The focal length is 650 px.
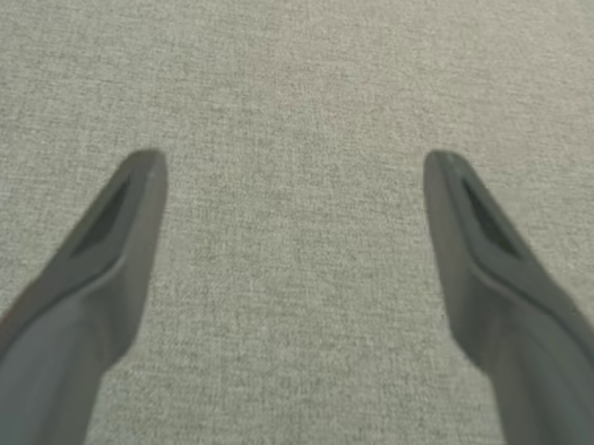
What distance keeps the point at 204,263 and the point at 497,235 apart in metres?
0.112

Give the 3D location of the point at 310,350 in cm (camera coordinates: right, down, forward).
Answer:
(0.3, 3.5, 18.2)

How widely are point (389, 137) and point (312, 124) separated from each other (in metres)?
0.029

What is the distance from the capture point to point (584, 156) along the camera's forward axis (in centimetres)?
25.7

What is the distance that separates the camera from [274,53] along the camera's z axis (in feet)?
0.833

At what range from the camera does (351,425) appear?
17.4 centimetres

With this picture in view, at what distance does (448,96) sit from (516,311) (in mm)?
192

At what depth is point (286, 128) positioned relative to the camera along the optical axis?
0.752 feet

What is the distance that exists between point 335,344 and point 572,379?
114 mm

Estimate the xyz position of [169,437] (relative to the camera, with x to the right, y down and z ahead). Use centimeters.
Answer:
(-3.1, 5.2, 16.2)

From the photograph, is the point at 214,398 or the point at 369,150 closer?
the point at 214,398

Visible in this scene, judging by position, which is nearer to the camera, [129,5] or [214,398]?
[214,398]

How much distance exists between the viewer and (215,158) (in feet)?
0.700

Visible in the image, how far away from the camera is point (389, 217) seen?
8.46 inches

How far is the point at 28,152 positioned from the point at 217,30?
0.315 ft

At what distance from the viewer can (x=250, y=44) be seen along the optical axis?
0.833 feet

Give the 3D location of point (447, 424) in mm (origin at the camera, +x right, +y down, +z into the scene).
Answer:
(40, 53, 180)

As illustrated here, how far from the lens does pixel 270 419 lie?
0.559ft

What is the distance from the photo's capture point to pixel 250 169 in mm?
214

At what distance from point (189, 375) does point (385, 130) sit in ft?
0.386
